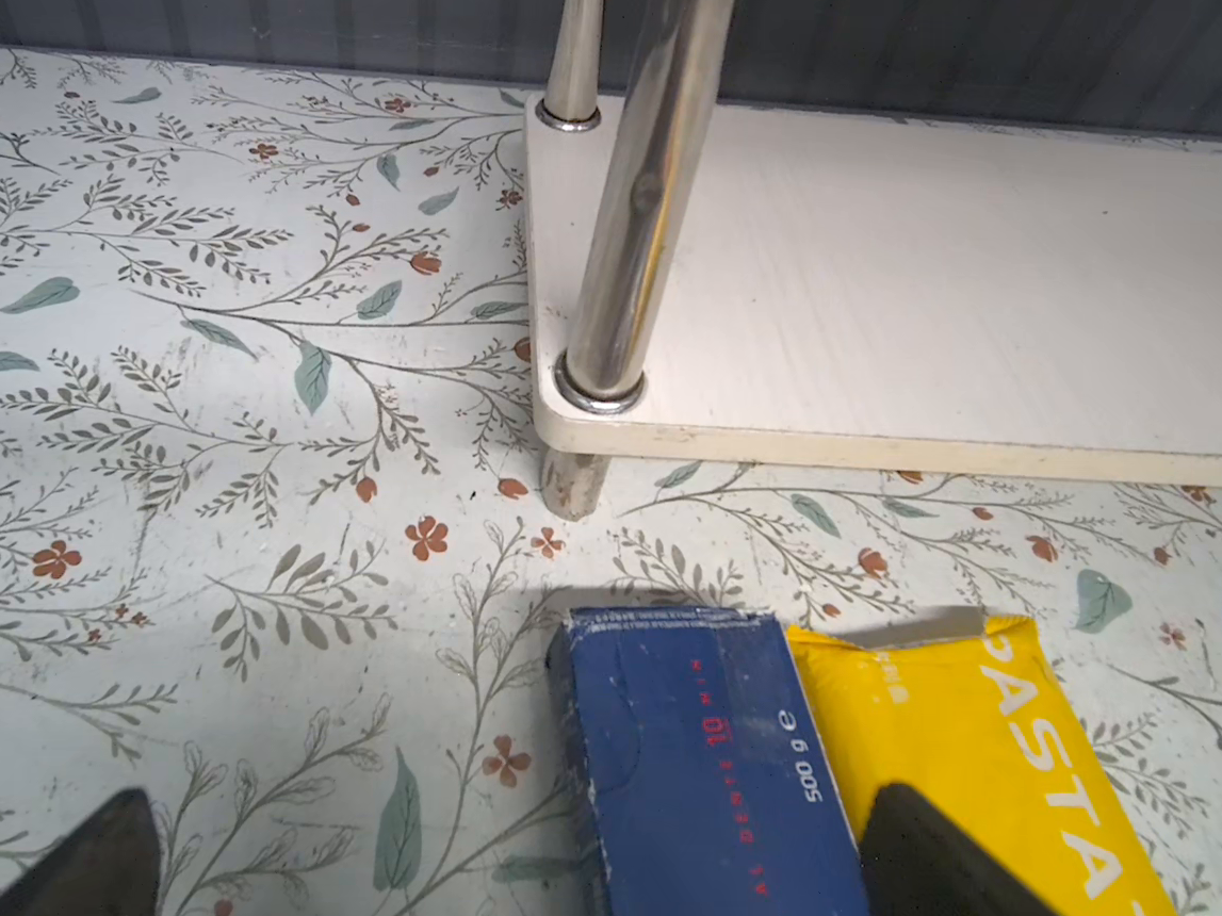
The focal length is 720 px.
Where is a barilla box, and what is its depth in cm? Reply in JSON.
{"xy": [712, 813], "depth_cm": 18.6}
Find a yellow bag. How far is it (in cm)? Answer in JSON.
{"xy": [952, 720], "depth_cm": 22.1}
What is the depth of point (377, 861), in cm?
20.5
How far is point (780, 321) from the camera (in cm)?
26.6
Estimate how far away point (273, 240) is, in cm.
36.4
